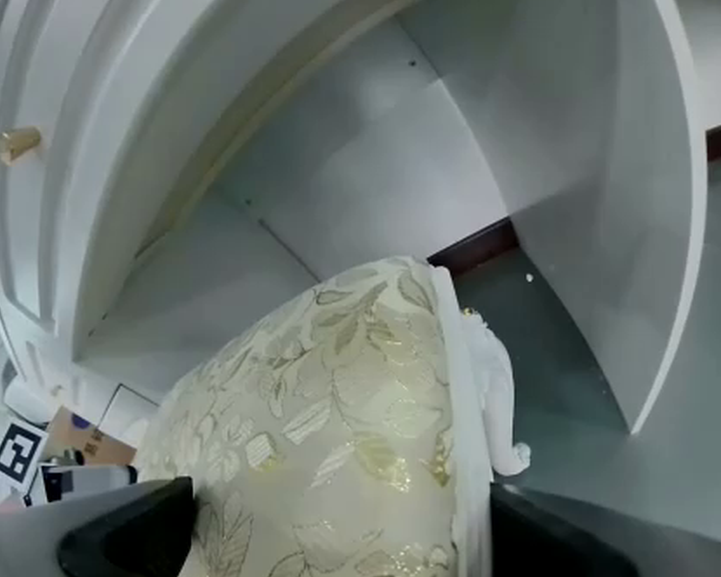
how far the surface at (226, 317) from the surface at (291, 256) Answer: 0.319m
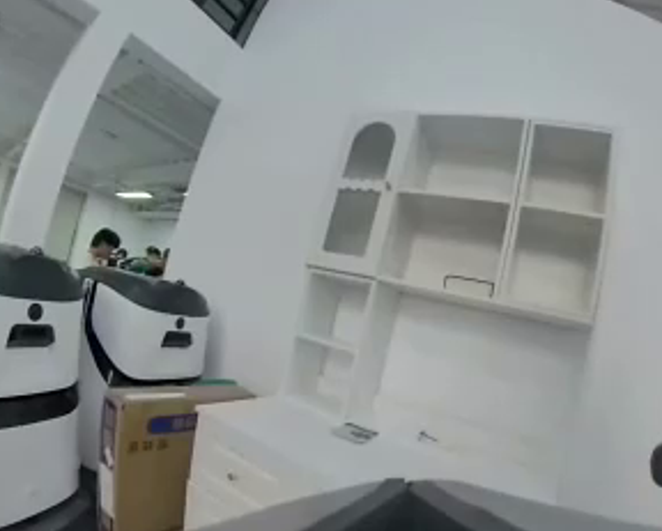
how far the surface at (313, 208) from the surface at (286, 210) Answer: 0.170m
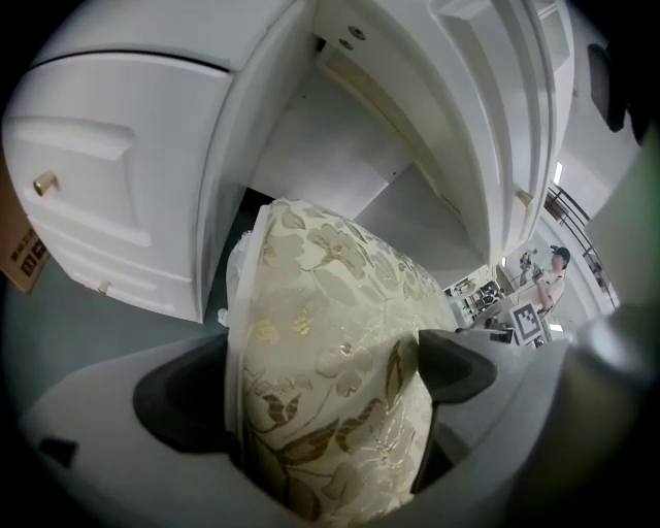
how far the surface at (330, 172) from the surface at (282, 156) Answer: 0.205m
